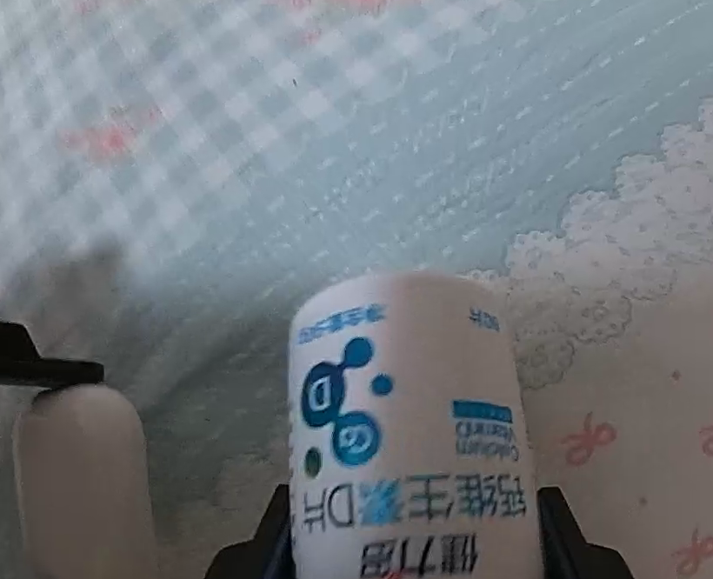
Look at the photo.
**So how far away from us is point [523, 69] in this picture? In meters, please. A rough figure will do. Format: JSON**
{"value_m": 0.16}

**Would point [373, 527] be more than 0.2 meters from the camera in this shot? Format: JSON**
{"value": false}

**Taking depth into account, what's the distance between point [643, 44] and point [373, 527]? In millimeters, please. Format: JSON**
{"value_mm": 175}

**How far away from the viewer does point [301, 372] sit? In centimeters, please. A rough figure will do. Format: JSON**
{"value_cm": 10}

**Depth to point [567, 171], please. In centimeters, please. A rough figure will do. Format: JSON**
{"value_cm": 15}

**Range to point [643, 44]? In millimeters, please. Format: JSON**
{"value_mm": 154}

